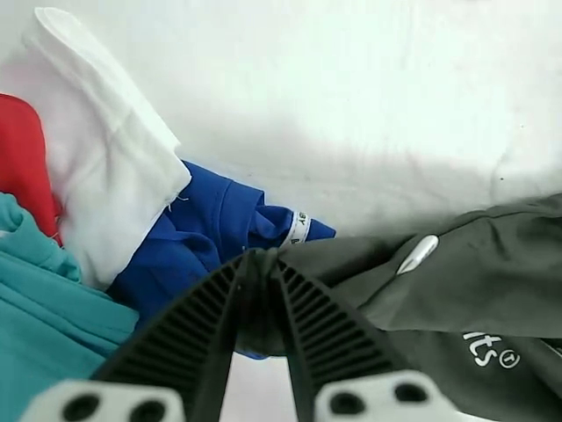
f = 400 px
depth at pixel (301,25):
21 cm.
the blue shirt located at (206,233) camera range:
22 cm.
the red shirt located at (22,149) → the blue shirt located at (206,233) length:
10 cm.
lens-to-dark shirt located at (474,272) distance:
20 cm.
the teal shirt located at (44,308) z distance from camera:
19 cm.
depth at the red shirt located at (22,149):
20 cm.
